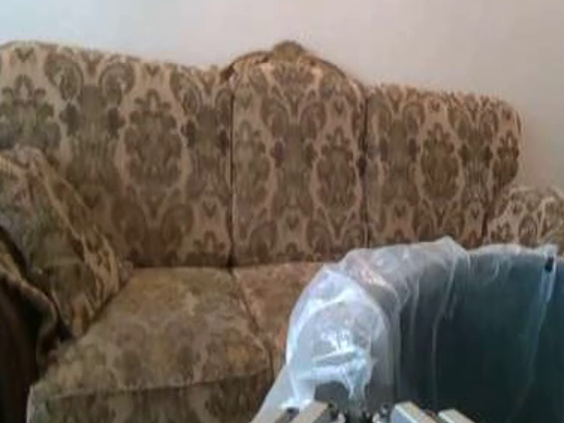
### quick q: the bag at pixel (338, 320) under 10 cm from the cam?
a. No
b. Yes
a. No

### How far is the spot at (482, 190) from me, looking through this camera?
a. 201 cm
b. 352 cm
a. 201 cm

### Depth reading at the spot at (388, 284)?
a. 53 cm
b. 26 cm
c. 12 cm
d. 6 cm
b. 26 cm

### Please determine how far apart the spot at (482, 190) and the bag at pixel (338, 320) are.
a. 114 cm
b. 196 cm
b. 196 cm

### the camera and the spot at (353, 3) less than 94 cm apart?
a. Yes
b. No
b. No

